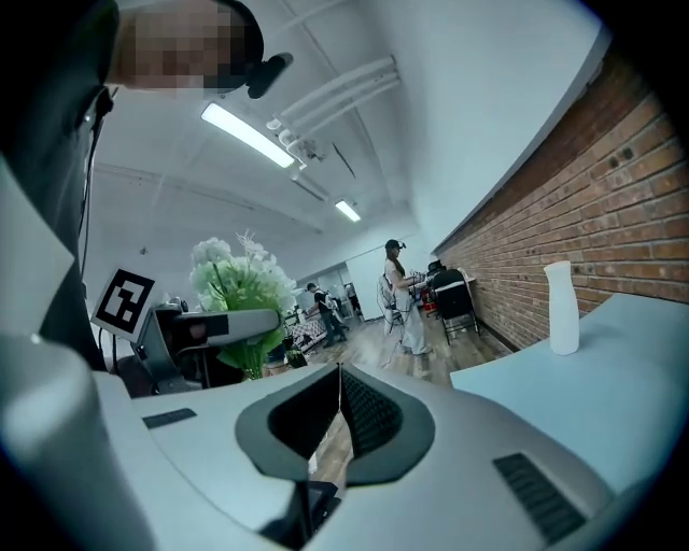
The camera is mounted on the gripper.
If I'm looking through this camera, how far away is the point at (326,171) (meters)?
The point at (326,171) sits about 2.402 m away.
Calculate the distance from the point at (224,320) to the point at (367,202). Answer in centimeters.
Approximately 418.2 cm.
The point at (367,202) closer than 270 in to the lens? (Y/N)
Y
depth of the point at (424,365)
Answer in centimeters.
The camera is 173.1 cm from the point at (424,365).
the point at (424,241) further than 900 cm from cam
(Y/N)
N
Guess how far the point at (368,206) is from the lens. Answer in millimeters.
3865 mm, roughly.
